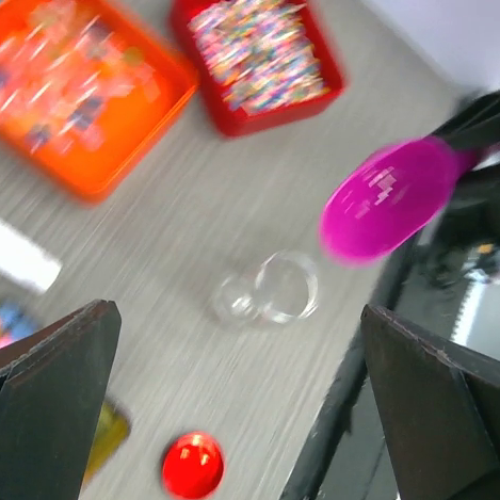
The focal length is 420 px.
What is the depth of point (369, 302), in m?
0.572
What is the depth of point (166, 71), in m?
0.481
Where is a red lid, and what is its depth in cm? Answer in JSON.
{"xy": [193, 464], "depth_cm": 43.4}
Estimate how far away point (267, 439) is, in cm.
47.3
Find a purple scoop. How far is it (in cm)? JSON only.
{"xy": [403, 183], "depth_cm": 28.2}
